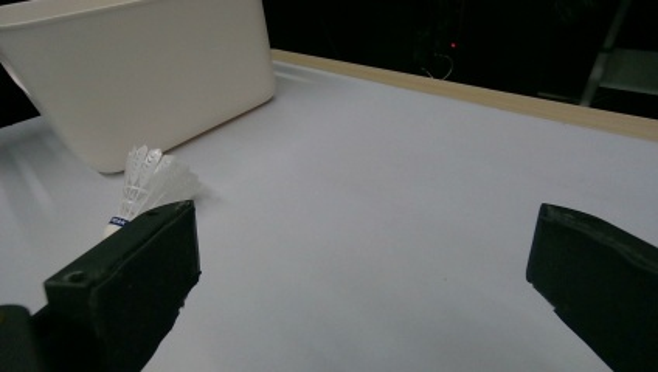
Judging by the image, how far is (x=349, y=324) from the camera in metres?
0.194

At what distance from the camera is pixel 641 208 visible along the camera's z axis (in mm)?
240

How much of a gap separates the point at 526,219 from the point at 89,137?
1.249ft

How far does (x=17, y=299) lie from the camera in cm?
23.6

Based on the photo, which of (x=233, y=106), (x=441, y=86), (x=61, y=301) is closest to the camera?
(x=61, y=301)

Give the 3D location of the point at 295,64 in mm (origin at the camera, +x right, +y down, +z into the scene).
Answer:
(-60, -222, 614)

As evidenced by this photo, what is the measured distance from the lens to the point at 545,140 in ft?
1.038

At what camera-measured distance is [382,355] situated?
179mm

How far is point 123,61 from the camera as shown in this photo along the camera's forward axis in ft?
0.994

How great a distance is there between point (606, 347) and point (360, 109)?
365 mm

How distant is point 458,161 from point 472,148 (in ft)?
0.092

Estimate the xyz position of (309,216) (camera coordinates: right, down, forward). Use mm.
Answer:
(-15, 25, 271)

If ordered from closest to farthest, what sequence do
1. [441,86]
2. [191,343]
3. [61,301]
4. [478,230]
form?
[61,301] → [191,343] → [478,230] → [441,86]

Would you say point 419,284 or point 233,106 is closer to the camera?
point 419,284

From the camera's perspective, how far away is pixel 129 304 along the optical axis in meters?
0.061

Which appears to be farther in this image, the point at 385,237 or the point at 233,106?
the point at 233,106

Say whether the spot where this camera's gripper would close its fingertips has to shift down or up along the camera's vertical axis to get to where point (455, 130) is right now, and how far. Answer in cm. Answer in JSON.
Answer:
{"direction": "up", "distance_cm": 6.3}

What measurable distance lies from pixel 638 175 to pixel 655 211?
0.141 feet

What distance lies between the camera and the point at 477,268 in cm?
21.5

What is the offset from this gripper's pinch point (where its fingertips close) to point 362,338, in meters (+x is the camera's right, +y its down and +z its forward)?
(0.010, 0.078, 0.074)

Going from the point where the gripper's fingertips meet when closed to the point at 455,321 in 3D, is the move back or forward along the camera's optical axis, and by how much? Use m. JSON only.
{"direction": "forward", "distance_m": 0.074}

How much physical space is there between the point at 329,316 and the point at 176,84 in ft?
0.924

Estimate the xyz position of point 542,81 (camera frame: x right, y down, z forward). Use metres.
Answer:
(0.829, -0.405, 1.298)

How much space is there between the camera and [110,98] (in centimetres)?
30.9

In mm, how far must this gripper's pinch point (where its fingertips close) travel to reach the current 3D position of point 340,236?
142

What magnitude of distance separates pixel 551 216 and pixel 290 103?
0.402m

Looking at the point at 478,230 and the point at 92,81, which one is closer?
the point at 478,230
